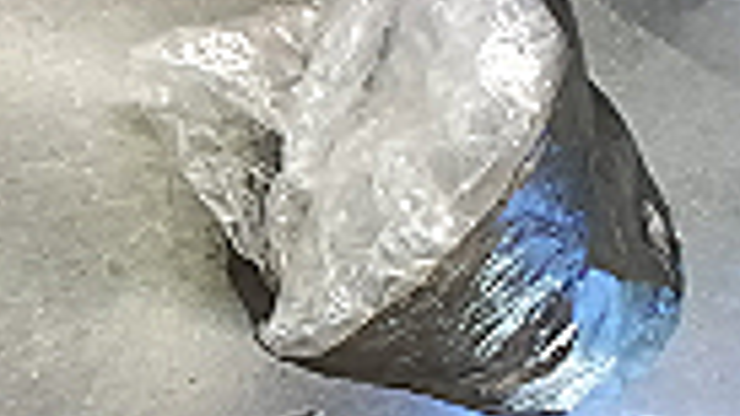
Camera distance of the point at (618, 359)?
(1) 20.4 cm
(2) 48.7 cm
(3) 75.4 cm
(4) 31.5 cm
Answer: 4
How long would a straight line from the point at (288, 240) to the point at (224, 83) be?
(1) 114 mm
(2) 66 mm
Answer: 1
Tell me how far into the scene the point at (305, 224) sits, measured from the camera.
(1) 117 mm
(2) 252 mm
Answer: 2
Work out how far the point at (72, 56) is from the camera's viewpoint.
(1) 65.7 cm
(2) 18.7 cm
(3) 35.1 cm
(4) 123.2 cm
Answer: 3
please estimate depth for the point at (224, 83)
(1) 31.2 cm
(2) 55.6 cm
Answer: 1
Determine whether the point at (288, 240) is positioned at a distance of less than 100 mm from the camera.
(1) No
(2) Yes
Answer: 1
